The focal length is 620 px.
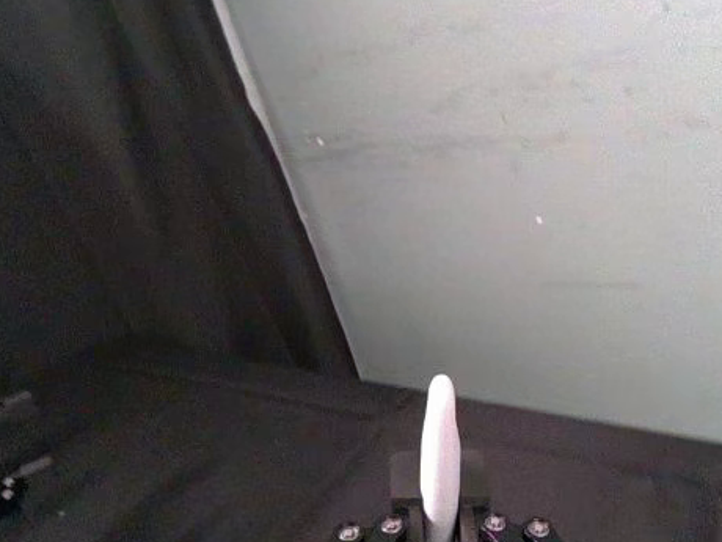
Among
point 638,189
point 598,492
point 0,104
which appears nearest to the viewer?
point 598,492

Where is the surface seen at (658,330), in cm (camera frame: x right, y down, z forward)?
(35.4, 7.1, 72.0)

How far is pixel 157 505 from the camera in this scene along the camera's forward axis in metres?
0.529

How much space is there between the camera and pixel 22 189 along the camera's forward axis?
0.858 meters

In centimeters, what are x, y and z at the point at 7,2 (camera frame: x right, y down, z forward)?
(-45.9, -34.9, 80.4)

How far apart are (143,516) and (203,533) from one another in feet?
0.241

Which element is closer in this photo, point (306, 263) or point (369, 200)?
point (369, 200)

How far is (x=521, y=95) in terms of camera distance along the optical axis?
0.689 m

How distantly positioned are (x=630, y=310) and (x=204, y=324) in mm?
644

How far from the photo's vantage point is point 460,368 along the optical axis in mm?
961

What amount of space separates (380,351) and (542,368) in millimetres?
299

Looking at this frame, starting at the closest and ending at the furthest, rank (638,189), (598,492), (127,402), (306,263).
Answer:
(598,492) < (638,189) < (127,402) < (306,263)

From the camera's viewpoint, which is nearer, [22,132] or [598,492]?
[598,492]

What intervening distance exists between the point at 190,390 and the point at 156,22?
1.738 feet

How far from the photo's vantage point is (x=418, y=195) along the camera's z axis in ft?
2.797

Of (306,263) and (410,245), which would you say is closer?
(410,245)

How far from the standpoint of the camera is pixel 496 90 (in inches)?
27.78

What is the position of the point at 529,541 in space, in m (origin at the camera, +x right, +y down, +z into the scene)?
(0.036, 0.058, 0.134)

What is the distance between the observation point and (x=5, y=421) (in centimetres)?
49.6

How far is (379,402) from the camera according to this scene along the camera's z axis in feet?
1.821

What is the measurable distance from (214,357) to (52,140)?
0.385 meters

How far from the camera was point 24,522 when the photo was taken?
1.873 ft

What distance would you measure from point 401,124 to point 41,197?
50.7 cm
